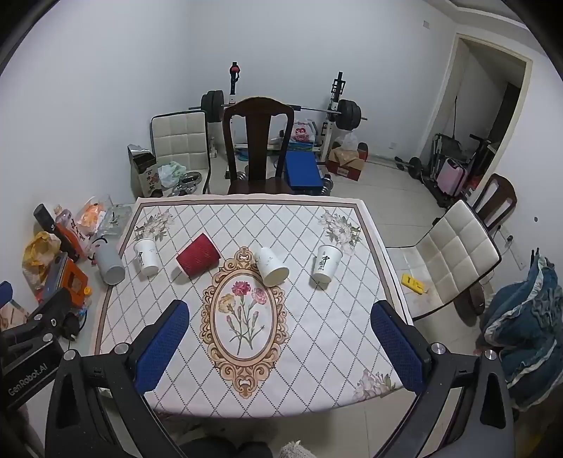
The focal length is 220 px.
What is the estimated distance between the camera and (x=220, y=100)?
5.205 ft

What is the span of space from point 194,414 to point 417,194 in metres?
2.813

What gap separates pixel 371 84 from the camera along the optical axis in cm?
176.2

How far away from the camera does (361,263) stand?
62.8 centimetres

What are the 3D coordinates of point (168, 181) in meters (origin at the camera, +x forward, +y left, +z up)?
(1.160, 0.675, 0.351)

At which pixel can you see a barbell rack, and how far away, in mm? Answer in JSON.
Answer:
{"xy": [327, 134], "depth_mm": 2033}

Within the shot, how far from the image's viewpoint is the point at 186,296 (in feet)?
1.673

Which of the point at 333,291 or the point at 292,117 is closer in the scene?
the point at 333,291

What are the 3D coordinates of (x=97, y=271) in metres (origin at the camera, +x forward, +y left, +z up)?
(0.509, 0.585, -0.102)

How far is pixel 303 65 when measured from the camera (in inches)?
63.89

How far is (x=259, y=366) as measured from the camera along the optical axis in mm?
422

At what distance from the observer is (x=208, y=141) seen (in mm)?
1259

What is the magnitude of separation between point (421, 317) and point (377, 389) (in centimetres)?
63.0

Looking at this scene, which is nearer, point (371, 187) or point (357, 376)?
point (357, 376)

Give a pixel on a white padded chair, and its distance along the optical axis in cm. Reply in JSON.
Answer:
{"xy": [450, 253], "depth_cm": 83.6}

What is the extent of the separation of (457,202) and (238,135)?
7.168 ft

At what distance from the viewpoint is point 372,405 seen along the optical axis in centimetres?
85.6

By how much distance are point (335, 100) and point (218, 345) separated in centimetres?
213.6

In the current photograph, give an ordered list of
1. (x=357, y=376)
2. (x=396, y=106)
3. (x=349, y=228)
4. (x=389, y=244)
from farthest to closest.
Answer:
(x=396, y=106) → (x=389, y=244) → (x=349, y=228) → (x=357, y=376)
